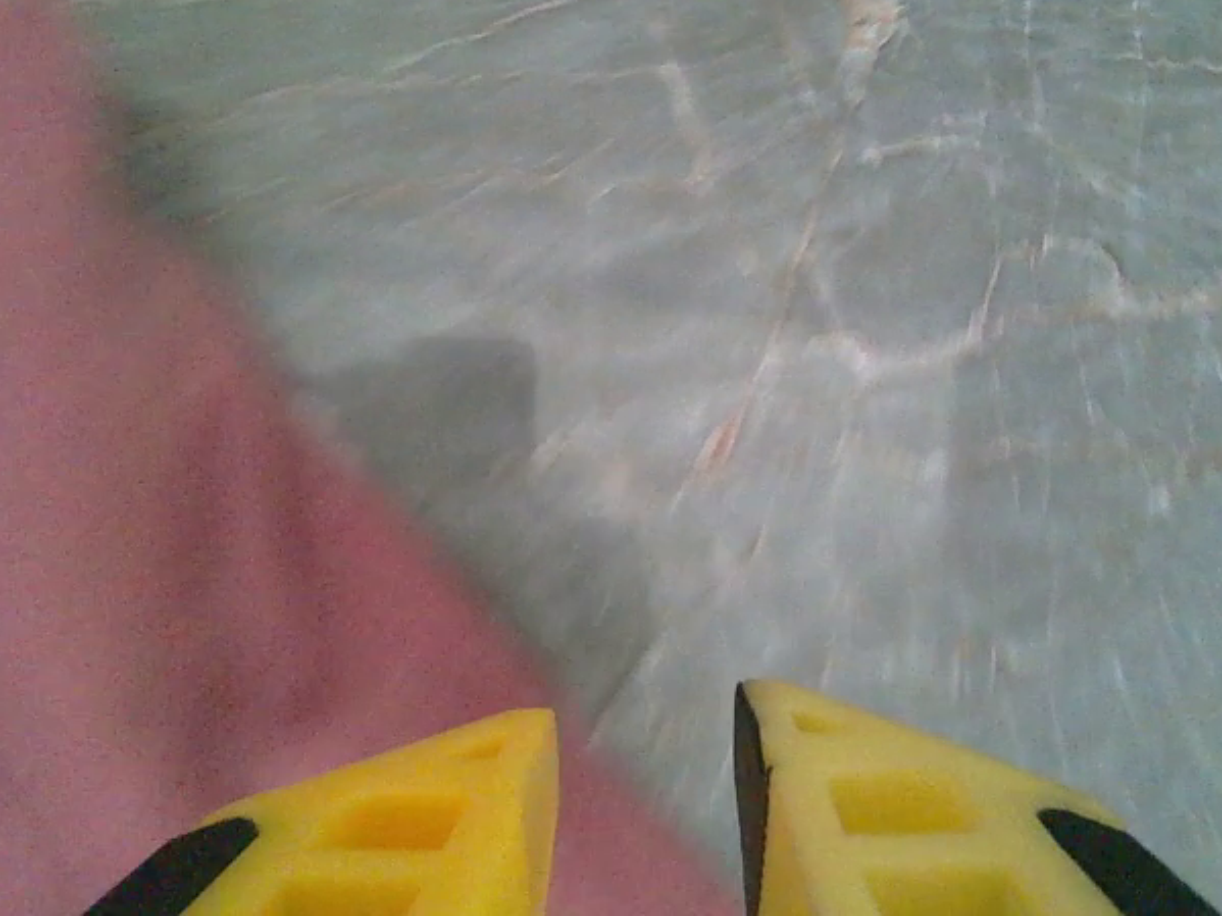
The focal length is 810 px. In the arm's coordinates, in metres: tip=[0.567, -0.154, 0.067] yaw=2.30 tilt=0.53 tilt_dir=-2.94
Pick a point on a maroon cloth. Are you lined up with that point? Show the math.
Maroon cloth: pixel (225, 625)
Where the gripper would land: (576, 638)
Offset right in the image: about -0.054 m
Offset up in the image: about 0.005 m
Image right, in the arm's axes = (cos(yaw), sin(yaw)) = (cos(2.30), sin(2.30)) = (-0.666, 0.746)
Image up, in the arm's axes = (-sin(yaw), cos(yaw)) = (-0.746, -0.666)
Move = offset right * image right + offset up * image up = -0.054 * (-0.666, 0.746) + 0.005 * (-0.746, -0.666) = (0.032, -0.044) m
Goal = tip + move = (0.567, -0.154) + (0.032, -0.044) = (0.599, -0.198) m
Distance to move = sqrt(0.032^2 + (-0.044)^2) = 0.054 m
Lined up (within 0.02 m)? 0.054 >= 0.02, so no
